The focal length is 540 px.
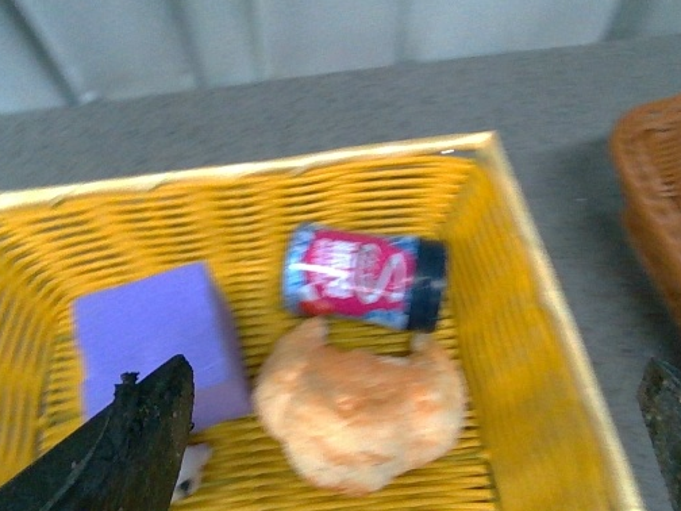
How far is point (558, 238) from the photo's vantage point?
326mm

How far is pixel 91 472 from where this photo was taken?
69 millimetres

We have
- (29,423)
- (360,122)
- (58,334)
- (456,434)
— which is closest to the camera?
(456,434)

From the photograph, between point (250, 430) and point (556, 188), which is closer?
point (250, 430)

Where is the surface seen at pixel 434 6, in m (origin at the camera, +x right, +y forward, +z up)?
(0.065, 0.373, 0.170)

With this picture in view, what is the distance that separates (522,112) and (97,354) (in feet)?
1.014

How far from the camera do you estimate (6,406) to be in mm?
259

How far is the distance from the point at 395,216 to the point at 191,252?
0.379 feet

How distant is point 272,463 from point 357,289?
0.310 ft

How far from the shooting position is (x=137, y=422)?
3.10 inches

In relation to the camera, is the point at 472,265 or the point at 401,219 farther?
the point at 401,219

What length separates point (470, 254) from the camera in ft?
0.922

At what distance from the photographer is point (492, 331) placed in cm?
26.4

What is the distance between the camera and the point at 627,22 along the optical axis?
41.2 cm

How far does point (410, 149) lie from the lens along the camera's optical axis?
0.281 meters

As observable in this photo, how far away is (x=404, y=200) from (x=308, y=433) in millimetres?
137

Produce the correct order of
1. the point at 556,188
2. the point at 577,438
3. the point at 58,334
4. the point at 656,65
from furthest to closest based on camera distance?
the point at 656,65, the point at 556,188, the point at 58,334, the point at 577,438

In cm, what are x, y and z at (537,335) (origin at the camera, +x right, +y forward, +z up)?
(8.8, 23.7, -3.6)

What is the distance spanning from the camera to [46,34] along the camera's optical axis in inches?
12.79

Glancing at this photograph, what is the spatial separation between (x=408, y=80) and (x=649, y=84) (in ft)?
0.584

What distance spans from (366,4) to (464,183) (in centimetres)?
14.5

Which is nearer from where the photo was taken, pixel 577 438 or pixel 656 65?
pixel 577 438

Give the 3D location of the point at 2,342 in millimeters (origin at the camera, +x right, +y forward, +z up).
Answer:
(-168, 269, -43)
